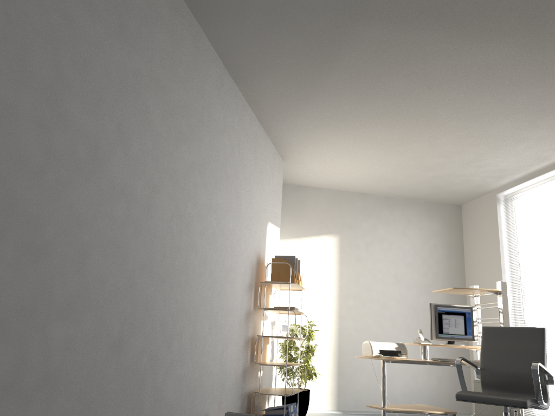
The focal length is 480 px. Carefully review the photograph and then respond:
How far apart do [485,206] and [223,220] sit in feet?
14.6

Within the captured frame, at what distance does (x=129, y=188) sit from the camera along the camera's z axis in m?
2.52

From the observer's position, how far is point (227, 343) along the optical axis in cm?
391

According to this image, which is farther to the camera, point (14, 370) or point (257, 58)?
point (257, 58)

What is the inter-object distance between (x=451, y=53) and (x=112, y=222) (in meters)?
2.76

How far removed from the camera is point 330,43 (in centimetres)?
359

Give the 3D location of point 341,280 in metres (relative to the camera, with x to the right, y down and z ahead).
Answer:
(0.87, 0.99, 6.60)

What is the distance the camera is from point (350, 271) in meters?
6.66

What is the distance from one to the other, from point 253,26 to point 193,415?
2.74m

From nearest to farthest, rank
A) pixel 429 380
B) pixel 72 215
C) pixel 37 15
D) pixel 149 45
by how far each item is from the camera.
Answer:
pixel 37 15
pixel 72 215
pixel 149 45
pixel 429 380

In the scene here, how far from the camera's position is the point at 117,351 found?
2.39 meters

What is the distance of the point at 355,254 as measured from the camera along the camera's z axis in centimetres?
674

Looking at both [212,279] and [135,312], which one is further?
[212,279]

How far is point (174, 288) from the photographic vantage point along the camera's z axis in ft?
9.88

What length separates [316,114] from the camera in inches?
185

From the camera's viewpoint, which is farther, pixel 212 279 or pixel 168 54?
pixel 212 279

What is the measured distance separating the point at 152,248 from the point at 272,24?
1.80 m

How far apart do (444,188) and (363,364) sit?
263 centimetres

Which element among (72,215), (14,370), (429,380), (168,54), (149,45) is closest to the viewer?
(14,370)

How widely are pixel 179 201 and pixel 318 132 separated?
2.40 metres

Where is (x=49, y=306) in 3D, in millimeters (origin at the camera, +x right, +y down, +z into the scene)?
(-915, 394, 1925)

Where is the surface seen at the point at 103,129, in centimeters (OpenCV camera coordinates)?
(-83, -38, 231)

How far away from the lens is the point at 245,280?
4.40 meters
